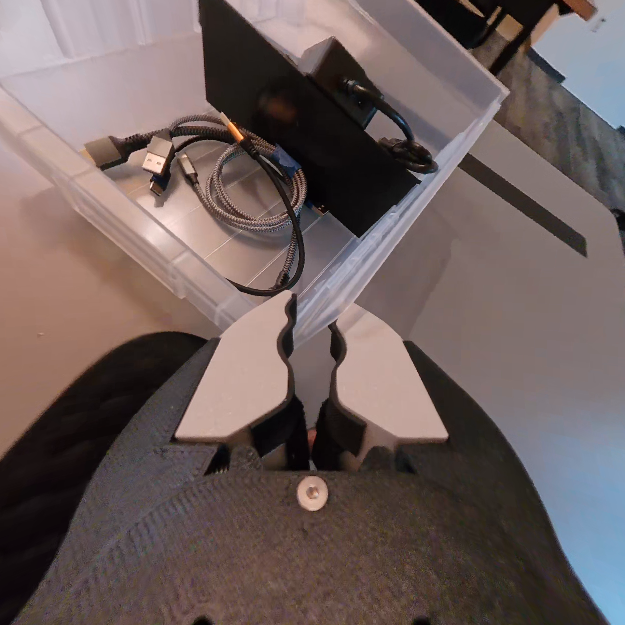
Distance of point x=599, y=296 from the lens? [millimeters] ~362 mm
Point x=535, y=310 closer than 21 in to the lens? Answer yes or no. yes
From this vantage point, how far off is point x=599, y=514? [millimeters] ~231 mm
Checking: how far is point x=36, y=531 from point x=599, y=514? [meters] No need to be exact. ~0.39 m
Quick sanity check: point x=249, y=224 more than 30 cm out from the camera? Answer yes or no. no
